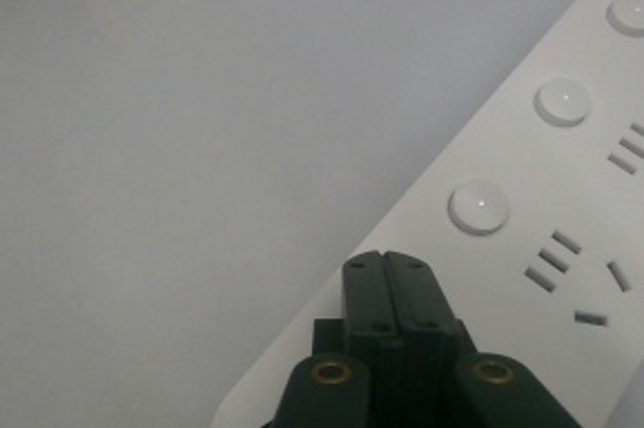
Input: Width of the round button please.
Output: 14 mm
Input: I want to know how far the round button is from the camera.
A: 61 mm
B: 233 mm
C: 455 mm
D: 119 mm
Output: D
